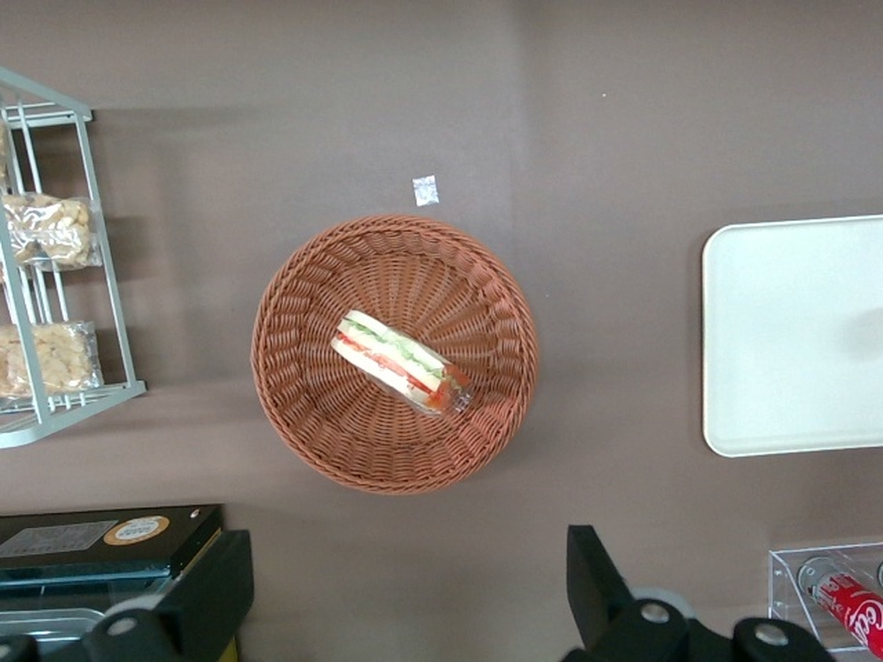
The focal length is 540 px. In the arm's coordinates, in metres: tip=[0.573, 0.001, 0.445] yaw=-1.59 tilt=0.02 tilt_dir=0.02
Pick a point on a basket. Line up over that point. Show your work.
Basket: pixel (418, 275)
Spot straight below the gripper: (432, 327)
Error right in the image ≈ -0.015 m
Error up in the image ≈ 0.058 m
Image right, in the arm's axes = (cos(yaw), sin(yaw)) = (cos(-1.59), sin(-1.59)) = (-0.019, -1.000)
Image up, in the arm's axes = (-sin(yaw), cos(yaw)) = (1.000, -0.019)
Move = error right × image right + error up × image up = -0.015 × (-0.019, -1.000) + 0.058 × (1.000, -0.019) = (0.058, 0.014) m
New position = tip + move = (0.573, 0.001) + (0.058, 0.014) = (0.631, 0.015) m
Distance to move = √(0.058² + 0.014²) = 0.060 m
Lined up already (within 0.02 m)? 0.060 ≥ 0.02, so no
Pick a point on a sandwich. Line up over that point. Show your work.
Sandwich: pixel (403, 364)
Spot straight below the gripper: (432, 327)
Error right in the image ≈ -0.027 m
Error up in the image ≈ -0.023 m
Image right, in the arm's axes = (cos(yaw), sin(yaw)) = (cos(-1.59), sin(-1.59)) = (-0.019, -1.000)
Image up, in the arm's axes = (-sin(yaw), cos(yaw)) = (1.000, -0.019)
Move = error right × image right + error up × image up = -0.027 × (-0.019, -1.000) + (-0.023) × (1.000, -0.019) = (-0.022, 0.027) m
New position = tip + move = (0.573, 0.001) + (-0.022, 0.027) = (0.551, 0.028) m
Distance to move = √((-0.022)² + 0.027²) = 0.035 m
Lined up already (within 0.02 m)? 0.035 ≥ 0.02, so no
